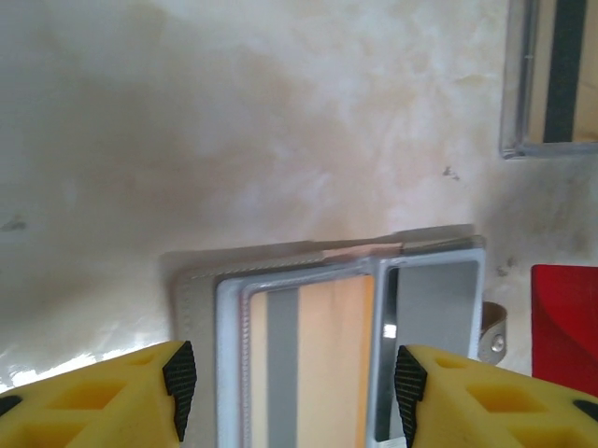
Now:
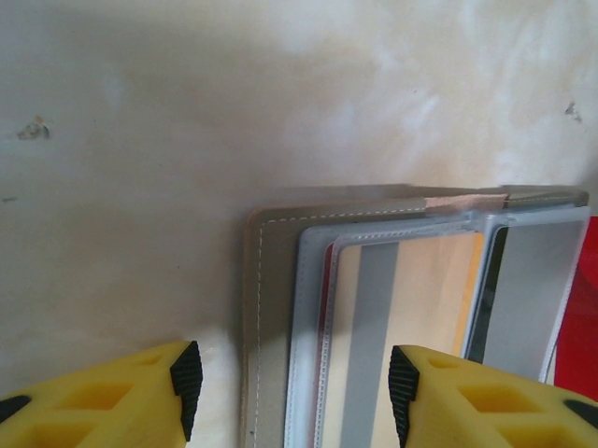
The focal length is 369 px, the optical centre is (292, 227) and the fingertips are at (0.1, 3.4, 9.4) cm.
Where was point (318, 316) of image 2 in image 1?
[237, 350]
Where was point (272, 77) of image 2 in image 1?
[188, 174]
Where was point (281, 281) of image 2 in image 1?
[204, 323]
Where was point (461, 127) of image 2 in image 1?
[352, 193]
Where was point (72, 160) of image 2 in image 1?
[41, 242]
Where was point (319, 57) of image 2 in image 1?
[225, 156]
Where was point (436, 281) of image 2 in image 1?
[336, 316]
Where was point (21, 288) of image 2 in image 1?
out of view
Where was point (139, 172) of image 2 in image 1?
[91, 247]
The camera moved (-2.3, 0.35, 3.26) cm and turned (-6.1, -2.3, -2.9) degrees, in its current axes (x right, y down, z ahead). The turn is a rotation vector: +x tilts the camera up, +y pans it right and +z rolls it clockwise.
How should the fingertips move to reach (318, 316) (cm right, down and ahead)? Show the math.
In image 1: (237, 350)
Lens distortion: small
Without the rotation = (237, 350) rotated by (6.1, 2.3, 2.9) degrees = (248, 305)
Disparity in x = 248 - 318 = -70 px
Pixels from centre = 248 - 292 = -44 px
Depth = (focal length * move right - pixels from centre * move ahead) / disparity = (369 * (-2.3) - (-44) * 3.26) / (-70) = (-848.7 - (-143.44)) / (-70) = -705.26 / (-70) = 10.1 cm
Right of the camera = (x - centre x) * depth / focal length = (318 - 292) * 10.1 / 369 = 0.7 cm
Down from the camera = (y - centre y) * depth / focal length = (316 - 227) * 10.1 / 369 = 2.4 cm
From the fingertips = (right, down, depth) - fingertips = (0.7, 2.4, 10.1) - (0.1, 3.4, 9.4) = (0.6, -1.0, 0.7) cm
Would closing now pinch that exact spot? maybe
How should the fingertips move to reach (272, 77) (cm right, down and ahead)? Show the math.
In image 1: (188, 174)
Lens distortion: small
Without the rotation = (188, 174) rotated by (6.1, 2.3, 2.9) degrees = (206, 129)
Disparity in x = 206 - 272 = -66 px
Pixels from centre = 206 - 292 = -86 px
Depth = (focal length * move right - pixels from centre * move ahead) / disparity = (369 * (-2.3) - (-86) * 3.26) / (-66) = (-848.7 - (-280.36)) / (-66) = -568.34 / (-66) = 8.6 cm
Right of the camera = (x - centre x) * depth / focal length = (272 - 292) * 8.6 / 369 = -0.5 cm
Down from the camera = (y - centre y) * depth / focal length = (77 - 227) * 8.6 / 369 = -3.5 cm
From the fingertips = (right, down, depth) - fingertips = (-0.5, -3.5, 8.6) - (0.1, 3.4, 9.4) = (-0.6, -6.9, -0.8) cm
Would closing now pinch that exact spot? no
